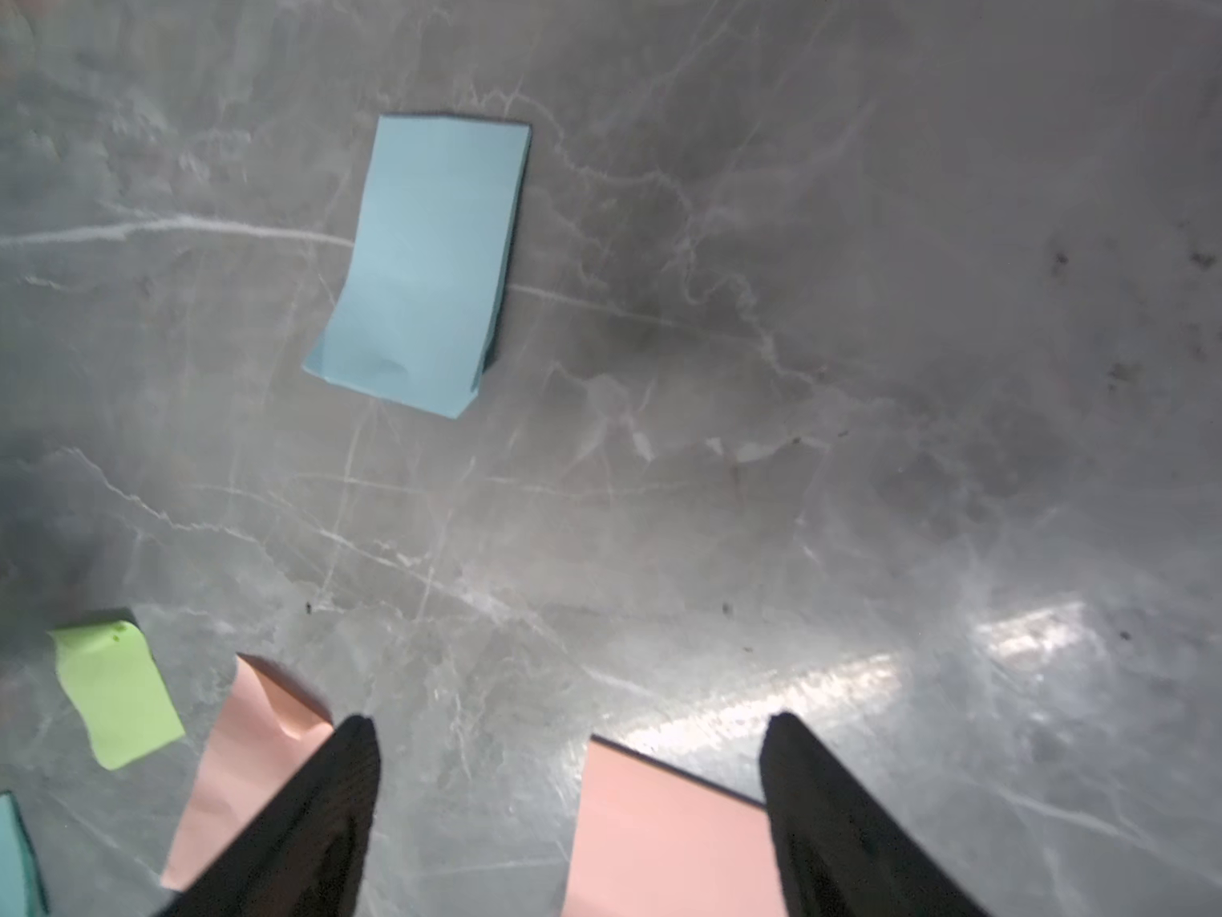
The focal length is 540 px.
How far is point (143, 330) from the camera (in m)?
0.222
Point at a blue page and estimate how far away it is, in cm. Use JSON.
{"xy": [404, 340], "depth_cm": 15.7}
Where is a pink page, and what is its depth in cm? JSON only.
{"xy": [671, 845], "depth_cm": 15.7}
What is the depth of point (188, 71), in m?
0.194
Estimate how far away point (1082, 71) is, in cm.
10.3
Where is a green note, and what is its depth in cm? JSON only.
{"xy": [110, 678], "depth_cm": 26.4}
